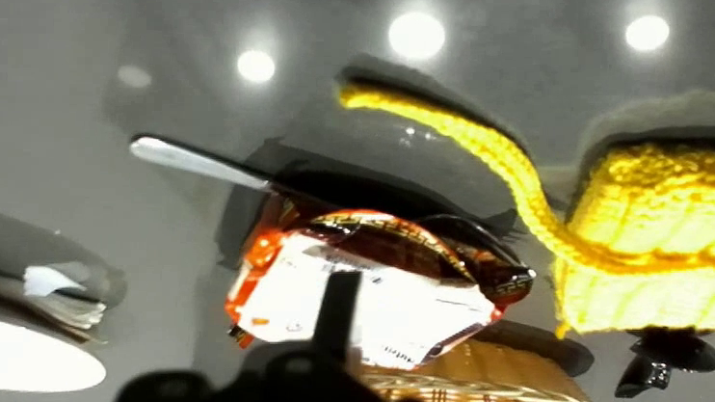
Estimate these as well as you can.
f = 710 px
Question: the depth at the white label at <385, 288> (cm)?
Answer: 33.5cm

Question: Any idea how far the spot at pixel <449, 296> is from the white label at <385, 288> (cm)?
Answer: 3.1cm

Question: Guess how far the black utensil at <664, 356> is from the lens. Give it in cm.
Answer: 43.5cm

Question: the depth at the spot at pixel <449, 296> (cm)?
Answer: 33.7cm

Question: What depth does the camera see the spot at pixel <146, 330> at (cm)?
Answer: 57.5cm

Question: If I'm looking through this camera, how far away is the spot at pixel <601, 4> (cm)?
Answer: 22.2cm

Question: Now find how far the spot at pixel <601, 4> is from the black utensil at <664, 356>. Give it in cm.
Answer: 29.3cm

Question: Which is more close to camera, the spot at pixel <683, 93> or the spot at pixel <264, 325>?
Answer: the spot at pixel <683, 93>

